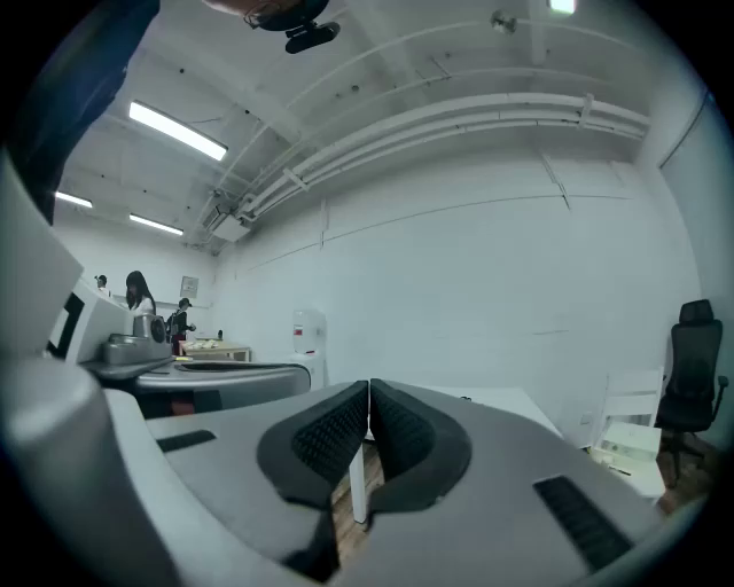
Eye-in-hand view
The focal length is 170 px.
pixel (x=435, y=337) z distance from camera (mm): 1252
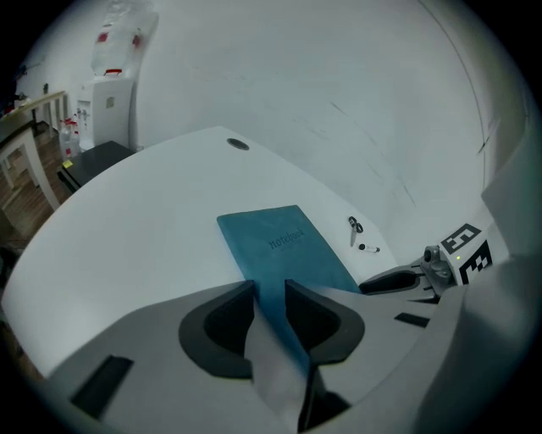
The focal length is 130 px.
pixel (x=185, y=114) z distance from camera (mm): 487
